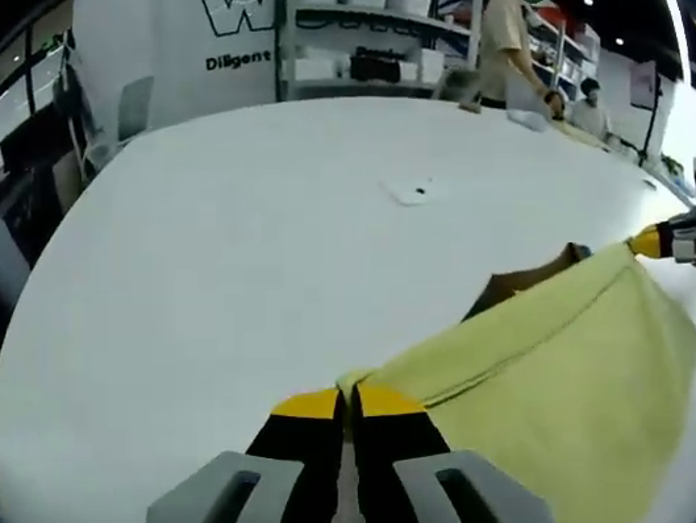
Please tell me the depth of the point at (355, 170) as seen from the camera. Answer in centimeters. ~31.0 centimeters
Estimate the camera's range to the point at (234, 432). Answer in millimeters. ~106 millimeters
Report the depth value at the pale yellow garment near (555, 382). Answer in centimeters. ~10.7 centimeters
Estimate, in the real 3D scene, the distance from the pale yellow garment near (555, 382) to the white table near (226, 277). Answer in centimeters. ~21.4 centimeters
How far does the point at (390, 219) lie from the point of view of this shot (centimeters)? ~23.6 centimeters
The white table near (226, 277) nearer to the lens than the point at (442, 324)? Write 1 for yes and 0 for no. 0
